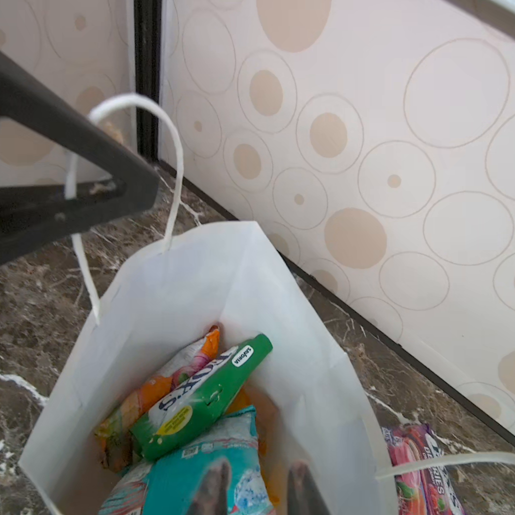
### Panning which way, right or left, would bring the teal packet at (x=142, y=511) through the centre of the view before it exits?
left

### Moving your eyes upward from the bottom of the picture, which do you hit first: the green packet at (x=195, y=405) or the teal packet at (x=142, y=511)?
the teal packet

